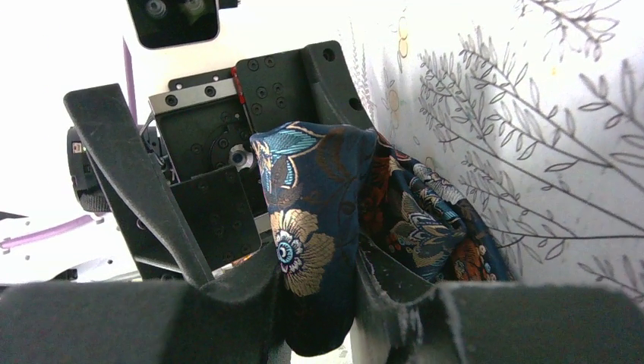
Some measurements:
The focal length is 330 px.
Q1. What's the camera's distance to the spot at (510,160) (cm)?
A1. About 9.0 centimeters

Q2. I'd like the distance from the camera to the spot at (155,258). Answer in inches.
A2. About 5.5 inches

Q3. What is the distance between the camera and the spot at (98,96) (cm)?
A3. About 13.4 centimeters

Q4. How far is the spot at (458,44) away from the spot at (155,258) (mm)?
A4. About 141 millimeters

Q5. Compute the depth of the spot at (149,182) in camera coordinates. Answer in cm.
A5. About 12.9 centimeters

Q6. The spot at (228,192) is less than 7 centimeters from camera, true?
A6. No

